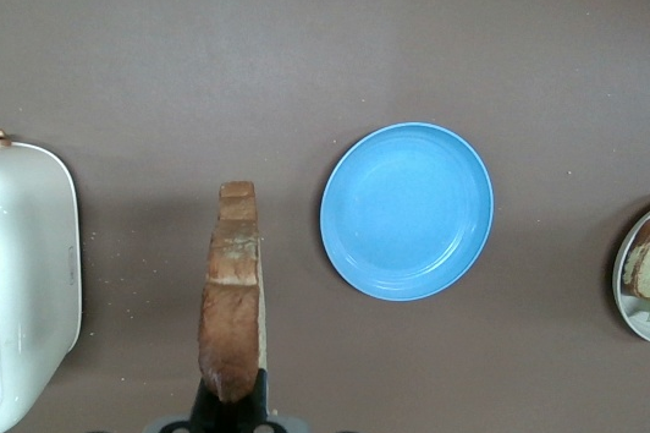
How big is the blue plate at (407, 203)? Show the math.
Actual size ≈ 19.8 cm
Edge pixels: (366, 292), (447, 130)
Size in the image = √((447 - 366)² + (292 - 130)²) = 181 px
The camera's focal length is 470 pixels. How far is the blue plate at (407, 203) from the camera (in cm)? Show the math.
Depth = focal length × actual size / size in the image = 470 × 19.8 / 181 = 51.4 cm
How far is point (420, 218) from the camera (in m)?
0.537
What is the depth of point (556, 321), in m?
0.594
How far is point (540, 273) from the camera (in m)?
0.578
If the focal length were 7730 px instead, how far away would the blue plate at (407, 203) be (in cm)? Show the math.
Depth = focal length × actual size / size in the image = 7730 × 19.8 / 181 = 845.6 cm
